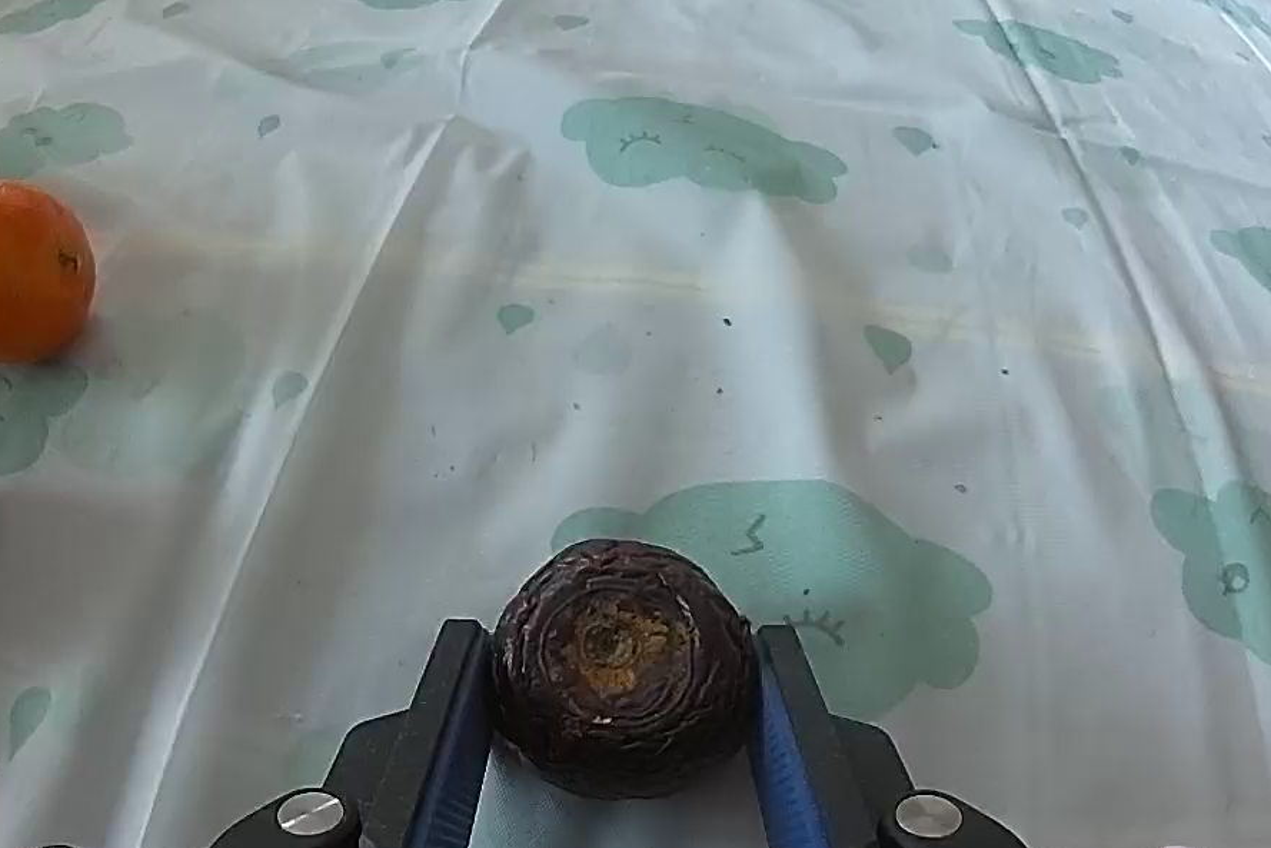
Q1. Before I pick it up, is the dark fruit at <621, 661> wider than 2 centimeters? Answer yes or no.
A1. Yes.

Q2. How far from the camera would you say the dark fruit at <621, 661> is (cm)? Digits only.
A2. 10.7

